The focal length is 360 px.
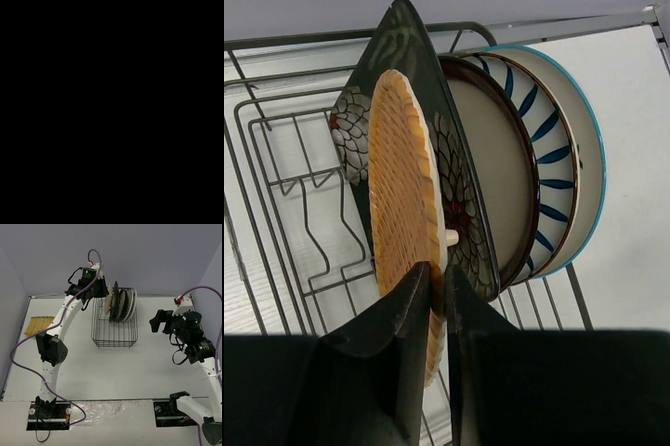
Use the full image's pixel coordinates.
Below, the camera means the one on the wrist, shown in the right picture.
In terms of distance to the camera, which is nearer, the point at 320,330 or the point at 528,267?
the point at 528,267

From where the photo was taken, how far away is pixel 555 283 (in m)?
0.454

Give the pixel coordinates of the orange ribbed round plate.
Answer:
(402, 186)

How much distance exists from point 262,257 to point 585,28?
54.0 cm

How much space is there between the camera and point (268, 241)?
0.350m

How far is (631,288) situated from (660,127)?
0.257 m

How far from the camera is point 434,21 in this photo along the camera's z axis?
436 millimetres

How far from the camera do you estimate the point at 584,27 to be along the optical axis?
54.2 cm

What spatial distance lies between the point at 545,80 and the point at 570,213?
97 mm

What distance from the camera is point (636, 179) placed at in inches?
20.59

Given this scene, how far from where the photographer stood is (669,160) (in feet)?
1.808

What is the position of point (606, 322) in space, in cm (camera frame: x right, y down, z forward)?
(21.1, 13.1, 47.2)

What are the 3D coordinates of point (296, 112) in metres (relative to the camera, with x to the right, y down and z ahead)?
(-0.152, -0.112, 0.369)

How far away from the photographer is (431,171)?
14.2cm

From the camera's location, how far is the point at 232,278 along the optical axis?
338 millimetres

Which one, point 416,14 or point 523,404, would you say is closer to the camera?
point 523,404

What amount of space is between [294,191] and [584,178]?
27.4cm

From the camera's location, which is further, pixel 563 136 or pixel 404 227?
pixel 563 136

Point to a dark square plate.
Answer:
[461, 177]
